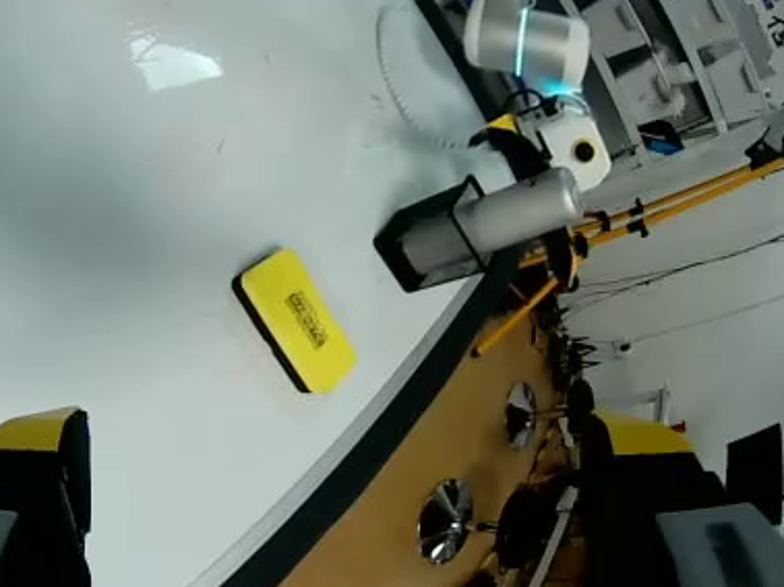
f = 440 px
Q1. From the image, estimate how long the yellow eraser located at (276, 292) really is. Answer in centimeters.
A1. 10.9 centimeters.

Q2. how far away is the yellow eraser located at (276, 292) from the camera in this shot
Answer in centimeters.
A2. 31.2 centimeters.

